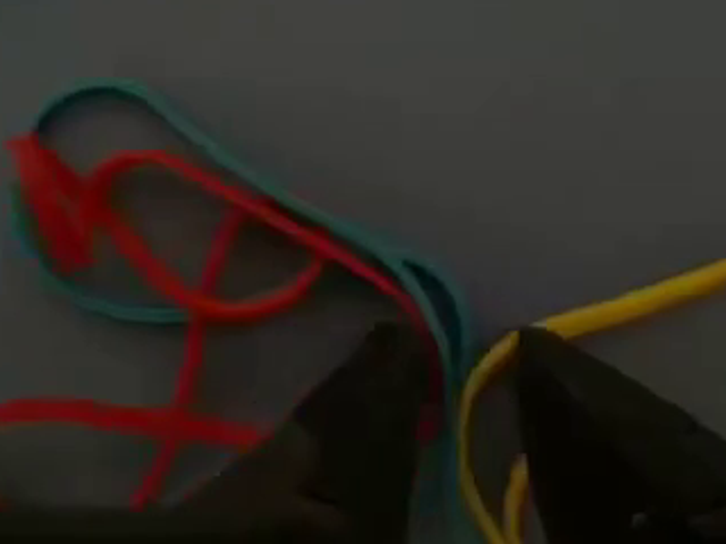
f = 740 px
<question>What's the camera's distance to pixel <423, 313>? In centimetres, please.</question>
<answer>11.1 cm from the camera.</answer>
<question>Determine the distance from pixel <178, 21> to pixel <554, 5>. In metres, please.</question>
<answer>Somewhere around 0.058 m.</answer>
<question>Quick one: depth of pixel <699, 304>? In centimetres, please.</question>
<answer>Around 10.7 cm.</answer>
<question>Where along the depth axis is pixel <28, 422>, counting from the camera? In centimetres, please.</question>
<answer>Pixel <28, 422> sits about 12.3 cm away.</answer>
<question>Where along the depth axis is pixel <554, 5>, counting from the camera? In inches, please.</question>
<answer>Estimated at 4.2 in.</answer>
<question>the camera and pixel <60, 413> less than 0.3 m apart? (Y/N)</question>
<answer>Y</answer>
